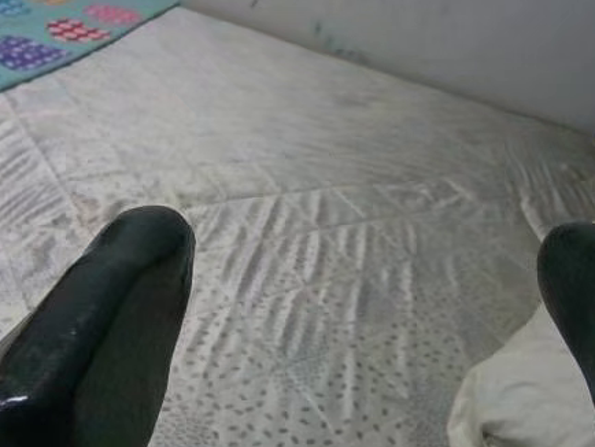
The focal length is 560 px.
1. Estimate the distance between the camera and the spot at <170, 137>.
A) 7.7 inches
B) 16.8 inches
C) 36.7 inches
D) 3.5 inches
C)
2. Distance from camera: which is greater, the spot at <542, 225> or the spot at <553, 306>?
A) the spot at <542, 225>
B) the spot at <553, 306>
A)
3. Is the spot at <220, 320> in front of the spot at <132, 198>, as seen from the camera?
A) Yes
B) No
A)
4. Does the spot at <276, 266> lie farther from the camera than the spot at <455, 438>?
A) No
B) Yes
B)
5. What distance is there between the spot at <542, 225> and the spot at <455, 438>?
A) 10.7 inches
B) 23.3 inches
B)
